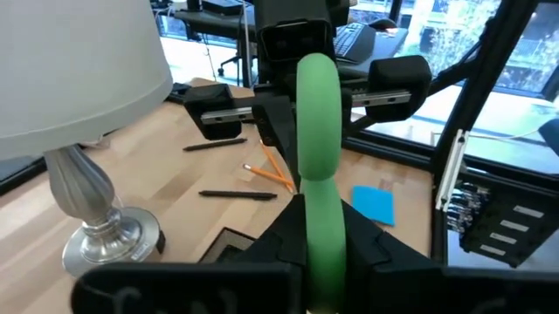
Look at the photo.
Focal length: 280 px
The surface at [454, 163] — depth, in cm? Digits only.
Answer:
51.1
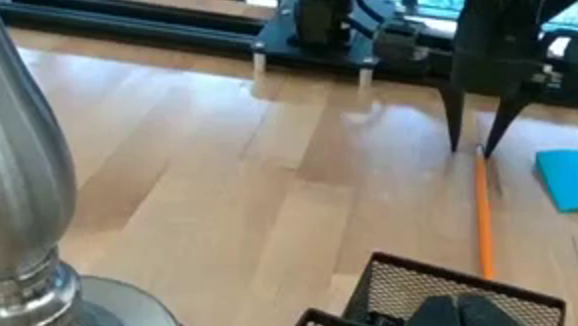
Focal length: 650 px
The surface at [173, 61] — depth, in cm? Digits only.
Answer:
67.4
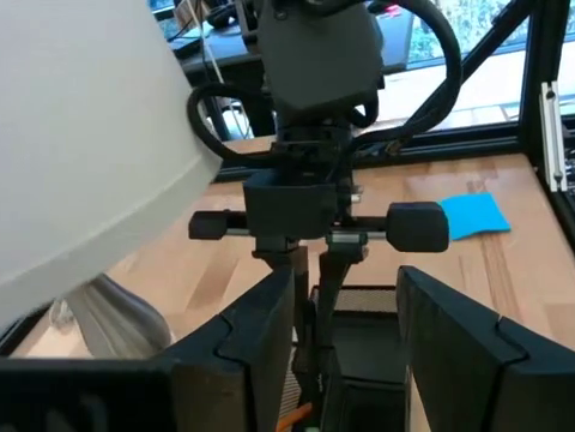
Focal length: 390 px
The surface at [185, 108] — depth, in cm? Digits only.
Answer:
21.1
